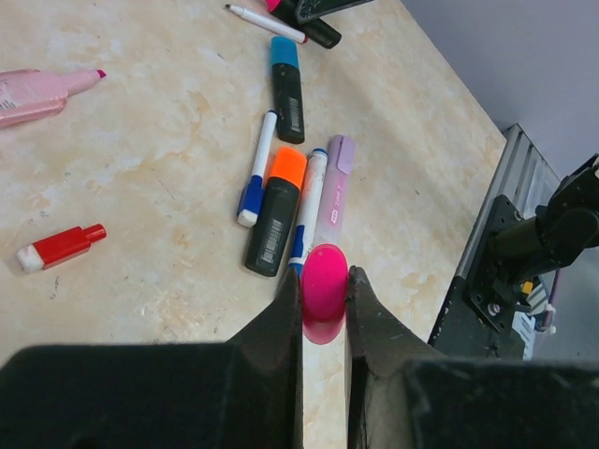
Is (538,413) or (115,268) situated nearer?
(538,413)

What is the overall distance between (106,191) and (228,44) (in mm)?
181

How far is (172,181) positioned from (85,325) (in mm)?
104

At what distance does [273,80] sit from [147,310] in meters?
0.223

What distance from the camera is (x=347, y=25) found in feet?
1.572

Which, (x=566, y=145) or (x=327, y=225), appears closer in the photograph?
(x=327, y=225)

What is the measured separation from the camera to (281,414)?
0.251ft

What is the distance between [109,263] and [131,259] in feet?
0.038

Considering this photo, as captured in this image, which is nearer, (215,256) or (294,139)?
(215,256)

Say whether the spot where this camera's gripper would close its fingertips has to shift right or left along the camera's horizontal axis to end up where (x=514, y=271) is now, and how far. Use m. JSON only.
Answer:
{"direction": "right", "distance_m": 0.228}

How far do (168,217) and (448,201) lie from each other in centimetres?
32.1

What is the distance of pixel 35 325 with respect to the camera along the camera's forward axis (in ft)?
0.681

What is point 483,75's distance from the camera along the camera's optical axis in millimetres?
644

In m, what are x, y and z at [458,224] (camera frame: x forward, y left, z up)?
(0.452, -0.182, -0.001)

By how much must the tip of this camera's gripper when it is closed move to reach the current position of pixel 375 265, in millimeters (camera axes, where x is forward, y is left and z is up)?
(205, -57, -17)

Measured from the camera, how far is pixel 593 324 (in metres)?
0.541

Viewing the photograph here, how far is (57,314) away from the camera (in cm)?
21.4

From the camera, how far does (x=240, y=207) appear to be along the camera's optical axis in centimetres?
29.2

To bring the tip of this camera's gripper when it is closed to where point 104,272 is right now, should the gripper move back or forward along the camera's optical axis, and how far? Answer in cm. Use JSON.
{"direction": "forward", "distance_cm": 8.4}

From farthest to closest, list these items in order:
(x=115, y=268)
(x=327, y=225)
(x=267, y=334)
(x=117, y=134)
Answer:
(x=327, y=225) > (x=117, y=134) > (x=115, y=268) > (x=267, y=334)

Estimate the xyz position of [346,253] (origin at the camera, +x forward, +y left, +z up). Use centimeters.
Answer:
(34.0, -4.0, -2.4)

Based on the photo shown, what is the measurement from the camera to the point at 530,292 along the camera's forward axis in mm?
474

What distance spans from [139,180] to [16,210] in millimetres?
67

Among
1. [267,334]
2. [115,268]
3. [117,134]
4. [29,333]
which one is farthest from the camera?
[117,134]

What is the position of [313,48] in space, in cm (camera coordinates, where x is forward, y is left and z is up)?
(42.2, -1.5, 18.5)

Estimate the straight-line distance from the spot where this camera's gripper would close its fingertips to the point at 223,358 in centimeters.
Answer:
10.9

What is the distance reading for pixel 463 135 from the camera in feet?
1.783
